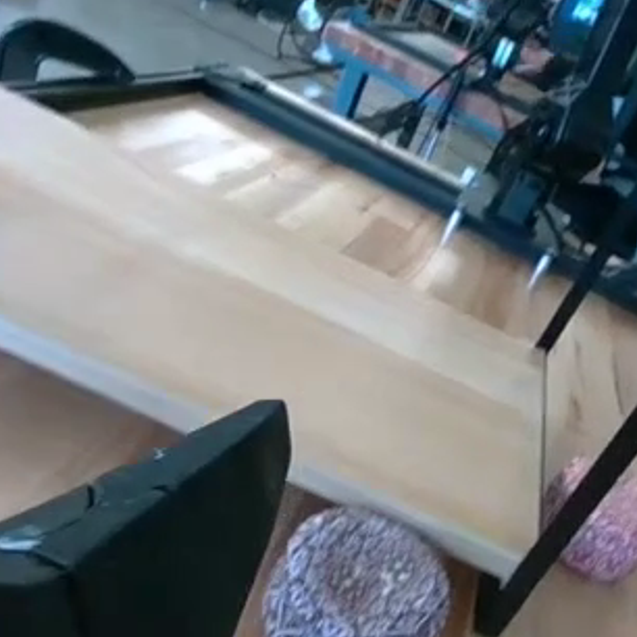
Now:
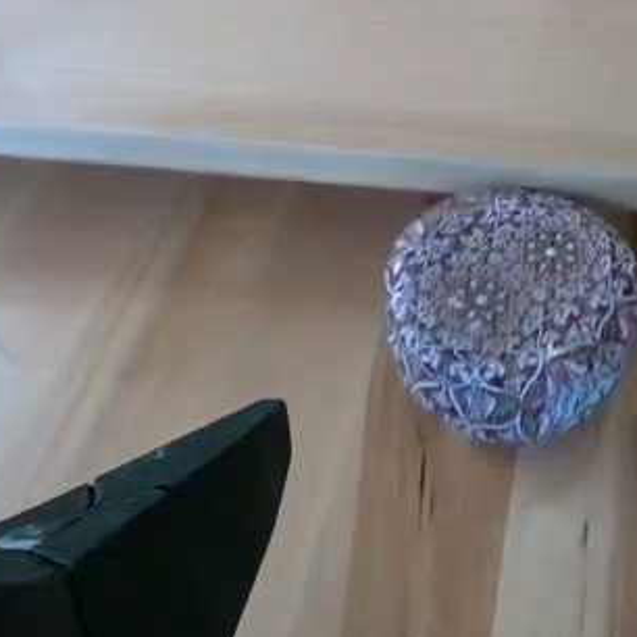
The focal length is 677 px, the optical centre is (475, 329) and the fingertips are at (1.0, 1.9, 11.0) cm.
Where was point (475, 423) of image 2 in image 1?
out of view
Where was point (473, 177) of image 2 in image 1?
[358, 500]
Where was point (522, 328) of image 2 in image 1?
[370, 610]
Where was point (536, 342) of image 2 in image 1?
[376, 622]
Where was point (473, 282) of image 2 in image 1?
[345, 569]
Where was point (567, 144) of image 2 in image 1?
[424, 499]
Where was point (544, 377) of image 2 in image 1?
out of view
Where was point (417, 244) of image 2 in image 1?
[315, 531]
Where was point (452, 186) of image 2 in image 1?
[344, 500]
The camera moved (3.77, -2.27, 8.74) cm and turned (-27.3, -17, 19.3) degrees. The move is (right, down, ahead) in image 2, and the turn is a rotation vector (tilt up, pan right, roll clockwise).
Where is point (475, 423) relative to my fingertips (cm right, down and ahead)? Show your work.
In image 1: out of view, so can't triangulate
Estimated depth ≈ 15.5 cm
Right of the camera = (x − centre x) × depth / focal length = (475 − 475) × 15.5 / 677 = 0.0 cm
Down from the camera = (y − centre y) × depth / focal length = (423 − 329) × 15.5 / 677 = 2.2 cm
Offset = (right, down, depth) − fingertips = (0.0, 2.2, 15.5) − (1.0, 1.9, 11.0) = (-1.0, 0.3, 4.5) cm
Between the fingers? no
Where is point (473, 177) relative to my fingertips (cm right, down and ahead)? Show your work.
In image 1: (358, 500)
Lens distortion: small
With the camera's turn undone = (358, 500) rotated by (27.3, 17, -19.3) degrees = (568, 169)
Disparity in x = 568 − 473 = 95 px
Pixels from centre = 568 − 475 = 93 px
Depth = (focal length × move right − pixels from centre × move ahead) / disparity = (677 × 3.77 − 93 × 8.74) / 95 = (2552.29 − 812.82) / 95 = 1739.47 / 95 = 18.3 cm
Right of the camera = (x − centre x) × depth / focal length = (473 − 475) × 18.3 / 677 = -0.1 cm
Down from the camera = (y − centre y) × depth / focal length = (177 − 329) × 18.3 / 677 = -4.1 cm
Offset = (right, down, depth) − fingertips = (-0.1, -4.1, 18.3) − (1.0, 1.9, 11.0) = (-1.1, -6.0, 7.3) cm
Between the fingers? no
